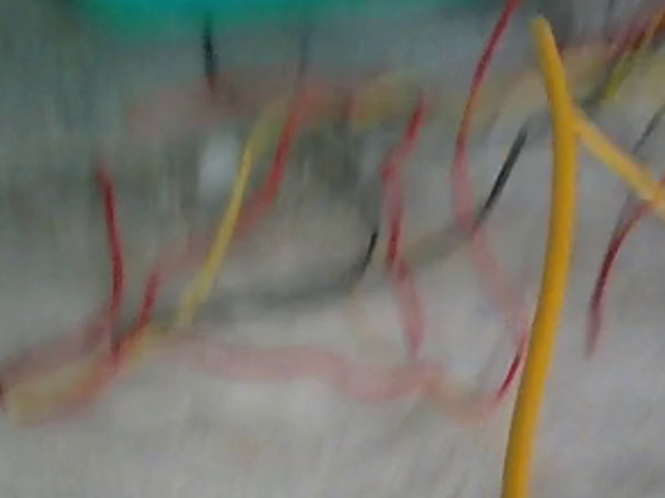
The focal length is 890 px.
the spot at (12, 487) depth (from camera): 0.321 meters
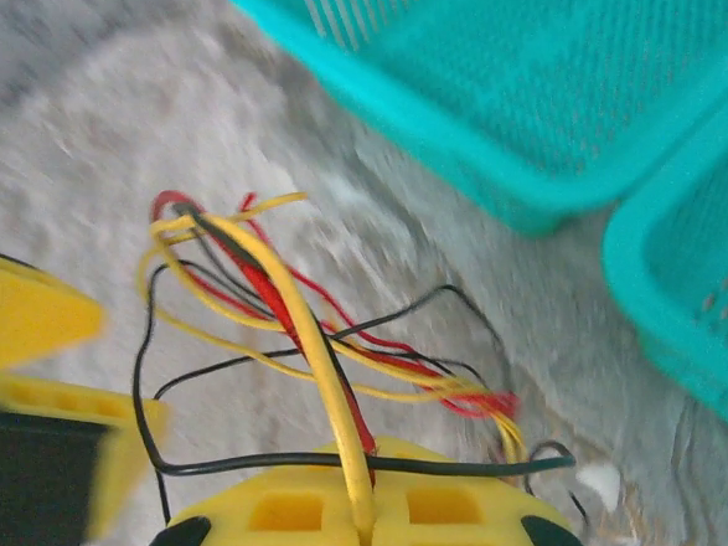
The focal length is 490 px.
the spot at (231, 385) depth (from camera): 0.286 meters
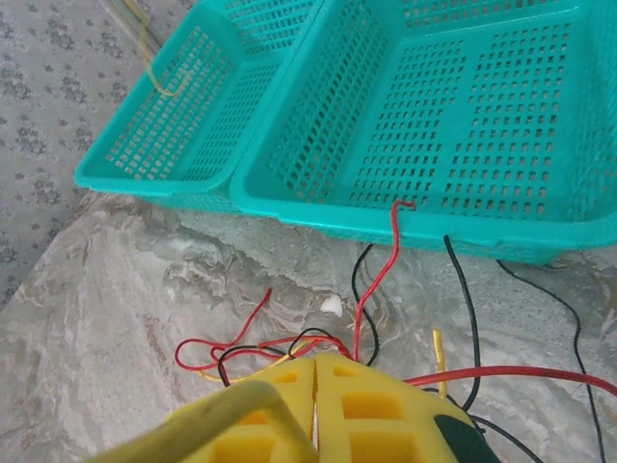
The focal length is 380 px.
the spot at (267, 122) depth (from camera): 0.322 meters
